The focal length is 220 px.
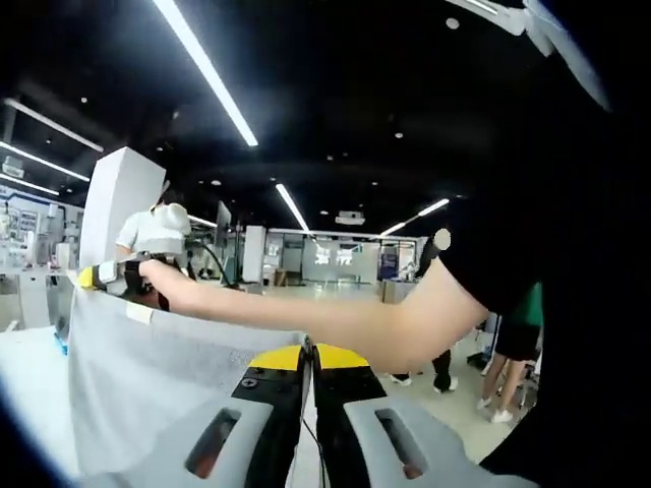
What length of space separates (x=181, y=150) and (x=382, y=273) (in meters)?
5.21

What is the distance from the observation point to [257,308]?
19.9 centimetres

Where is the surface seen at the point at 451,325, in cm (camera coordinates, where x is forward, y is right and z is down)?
(17.3, 13.2, 7.7)

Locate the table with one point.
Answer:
(25,376)

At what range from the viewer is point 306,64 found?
4.778 feet

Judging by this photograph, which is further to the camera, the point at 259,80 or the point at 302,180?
the point at 302,180

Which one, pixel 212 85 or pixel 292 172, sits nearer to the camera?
pixel 212 85

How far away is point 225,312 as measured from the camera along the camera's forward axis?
19.1 centimetres

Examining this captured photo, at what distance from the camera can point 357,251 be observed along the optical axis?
537.5 centimetres

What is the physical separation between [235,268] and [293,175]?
7.656 ft

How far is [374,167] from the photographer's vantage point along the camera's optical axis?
320.2 cm

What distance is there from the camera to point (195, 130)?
232.0cm

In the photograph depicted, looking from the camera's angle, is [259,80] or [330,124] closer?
[259,80]

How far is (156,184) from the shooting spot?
2874 mm

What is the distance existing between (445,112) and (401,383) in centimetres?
295.9

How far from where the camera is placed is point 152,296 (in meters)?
0.21

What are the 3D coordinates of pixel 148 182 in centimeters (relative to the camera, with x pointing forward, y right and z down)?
(265.4, -283.8, -108.8)

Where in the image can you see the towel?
(153,376)

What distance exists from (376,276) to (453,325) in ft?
17.68
